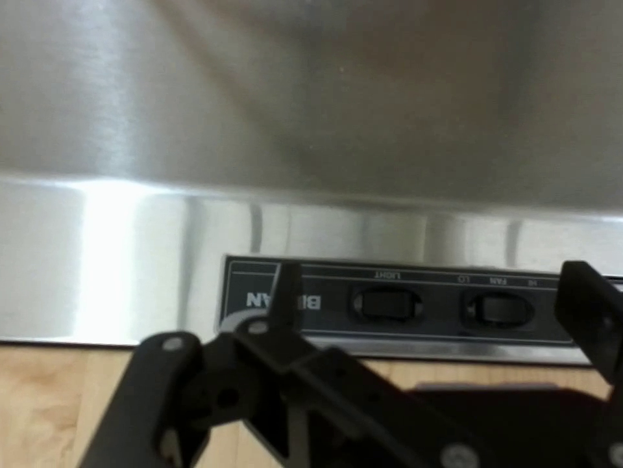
How far from the camera would you say the point at (266, 156) is? (Unit: cm)
Answer:
approx. 18.2 cm
When you look at this picture and think about how far things are from the camera, which would you say is nearer, the point at (222, 320) or the point at (520, 437)?
Answer:
the point at (520, 437)
I'd like the distance from the camera to the point at (183, 77). (Unit: cm)
Answer:
approx. 15.5 cm
the depth at the point at (555, 243)? (Unit: cm)
Answer:
approx. 19.8 cm
distance camera the point at (67, 396)
(Unit: cm)
Answer:
approx. 18.4 cm
What distance separates the point at (134, 295) from the camera? (Unit: cm)
Answer:
approx. 19.1 cm
